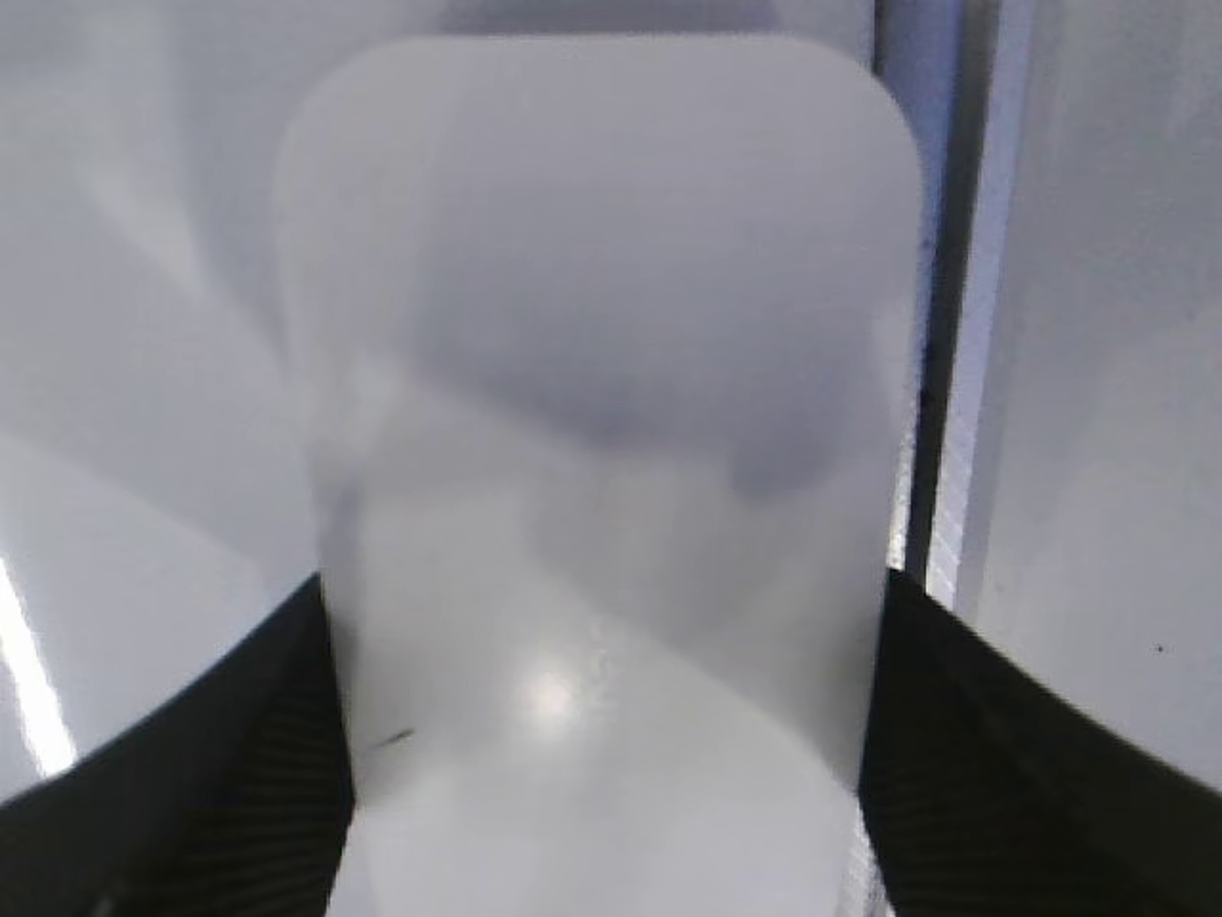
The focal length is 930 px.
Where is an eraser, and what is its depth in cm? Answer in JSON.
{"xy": [613, 438], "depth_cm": 9.6}
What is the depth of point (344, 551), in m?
0.10
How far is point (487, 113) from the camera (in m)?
0.09
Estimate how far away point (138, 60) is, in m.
0.12
